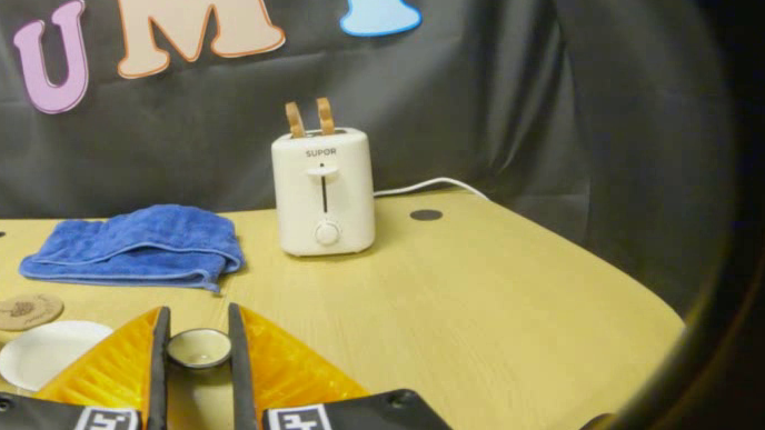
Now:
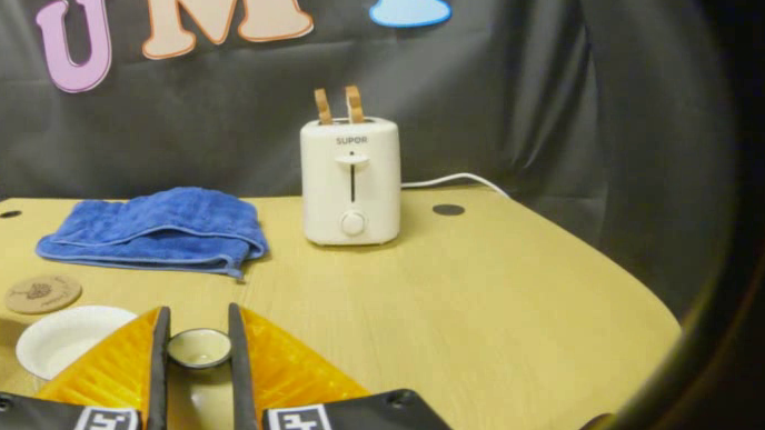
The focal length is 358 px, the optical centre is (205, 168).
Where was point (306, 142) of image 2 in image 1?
[277, 156]
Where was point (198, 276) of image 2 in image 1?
[176, 290]
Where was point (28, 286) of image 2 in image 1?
[12, 304]
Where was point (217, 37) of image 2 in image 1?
[190, 54]
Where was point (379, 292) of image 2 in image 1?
[356, 300]
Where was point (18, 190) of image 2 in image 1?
[1, 212]
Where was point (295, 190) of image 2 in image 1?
[270, 203]
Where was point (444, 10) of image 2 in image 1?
[414, 17]
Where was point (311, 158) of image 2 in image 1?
[283, 171]
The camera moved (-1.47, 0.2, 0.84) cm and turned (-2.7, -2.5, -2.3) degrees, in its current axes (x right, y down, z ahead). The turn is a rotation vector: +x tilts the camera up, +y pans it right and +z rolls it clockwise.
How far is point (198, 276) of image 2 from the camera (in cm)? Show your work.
Match in image 1: (176, 290)
Lens distortion: too large to triangulate
Estimated depth ≈ 41.4 cm
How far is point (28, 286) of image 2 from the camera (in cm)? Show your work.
Match in image 1: (12, 304)
Lens distortion: too large to triangulate
Estimated depth ≈ 39.5 cm
